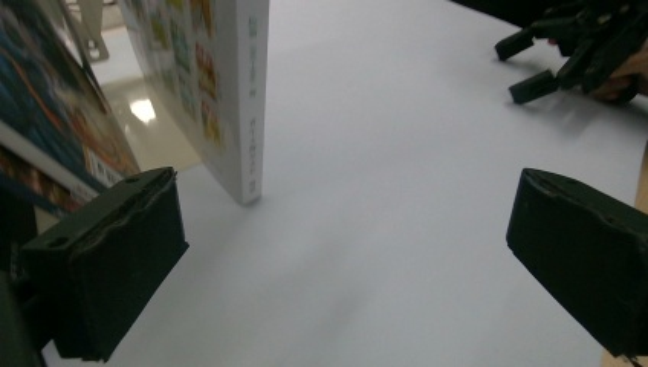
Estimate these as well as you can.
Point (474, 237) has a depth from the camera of 9 in.
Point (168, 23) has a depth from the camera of 8 in.
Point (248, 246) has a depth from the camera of 8 in.
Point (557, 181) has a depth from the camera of 3 in.
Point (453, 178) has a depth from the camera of 11 in.
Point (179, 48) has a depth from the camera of 8 in.
